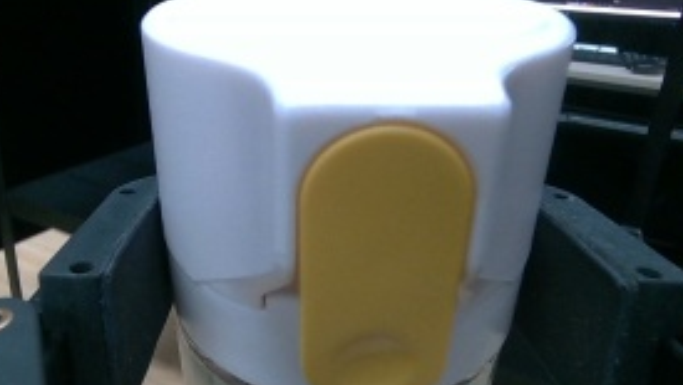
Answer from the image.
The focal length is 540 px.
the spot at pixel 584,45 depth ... 186.5 centimeters
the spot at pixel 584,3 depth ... 186.6 centimeters
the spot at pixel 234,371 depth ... 7.4 centimeters
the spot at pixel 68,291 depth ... 6.4 centimeters
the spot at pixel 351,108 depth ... 5.1 centimeters
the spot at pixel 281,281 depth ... 6.2 centimeters
